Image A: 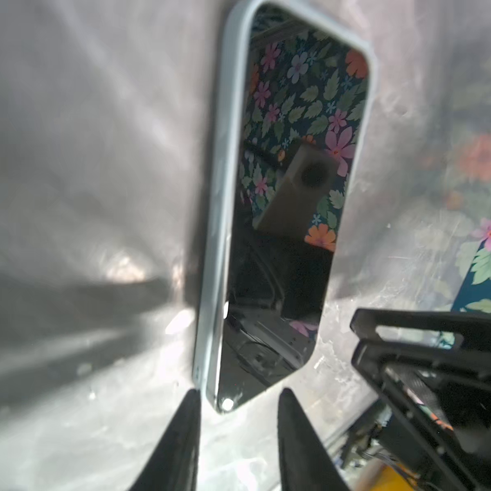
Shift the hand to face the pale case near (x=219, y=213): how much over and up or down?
left: 0.7 cm, then up: 5.3 cm
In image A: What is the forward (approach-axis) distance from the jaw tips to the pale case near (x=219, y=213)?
3.5 cm
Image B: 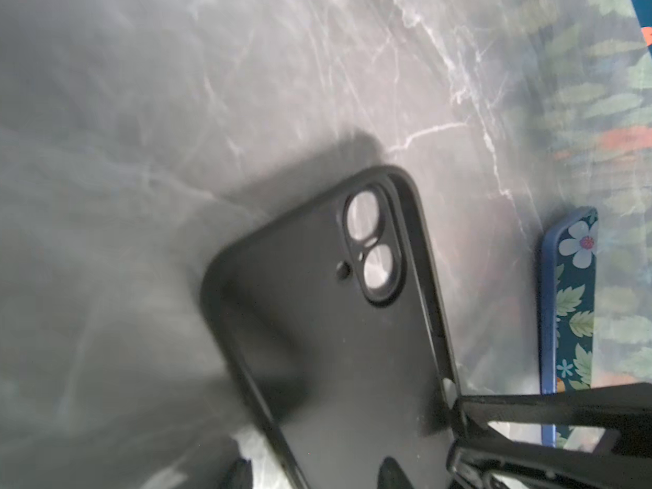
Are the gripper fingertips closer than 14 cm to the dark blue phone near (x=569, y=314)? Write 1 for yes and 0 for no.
0
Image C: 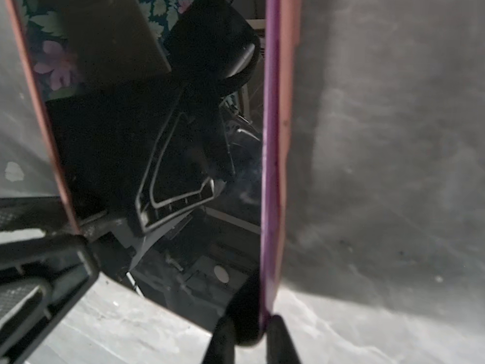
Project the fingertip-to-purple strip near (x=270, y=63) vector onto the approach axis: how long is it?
1.1 cm
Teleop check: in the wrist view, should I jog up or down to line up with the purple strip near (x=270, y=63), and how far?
up: 7.0 cm
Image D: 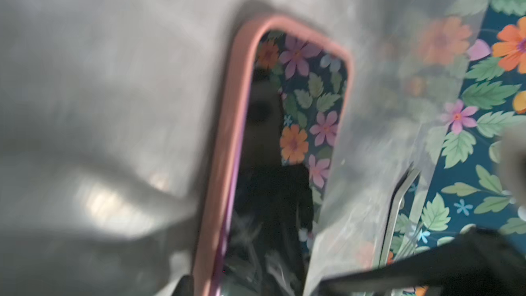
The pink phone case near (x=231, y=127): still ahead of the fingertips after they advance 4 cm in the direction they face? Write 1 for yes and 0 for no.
0
